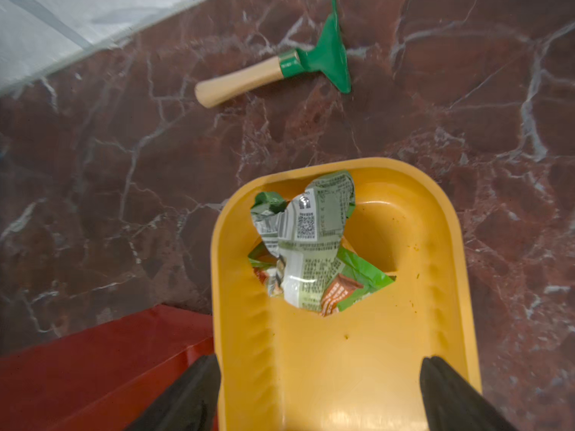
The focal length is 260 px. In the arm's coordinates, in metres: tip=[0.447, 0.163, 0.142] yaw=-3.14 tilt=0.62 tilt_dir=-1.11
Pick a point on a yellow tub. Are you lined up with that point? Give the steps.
Yellow tub: pixel (356, 385)
Spot straight below the gripper: (364, 299)
Gap right in the image ~ -0.006 m
Gap up in the image ~ -0.064 m
Image right, in the arm's axes = (cos(yaw), sin(yaw)) = (cos(-3.14), sin(-3.14)) = (-1.000, -0.002)
Image up, in the arm's axes = (-sin(yaw), cos(yaw)) = (0.002, -1.000)
Move = gap right * image right + gap up * image up = -0.006 * (-1.000, -0.002) + (-0.064) * (0.002, -1.000) = (0.006, 0.064) m
New position = tip + move = (0.447, 0.163) + (0.006, 0.064) = (0.453, 0.227) m
Length of the move = sqrt(0.006**2 + 0.064**2) = 0.064 m
Lined up (within 0.02 m)? 0.064 >= 0.02, so no
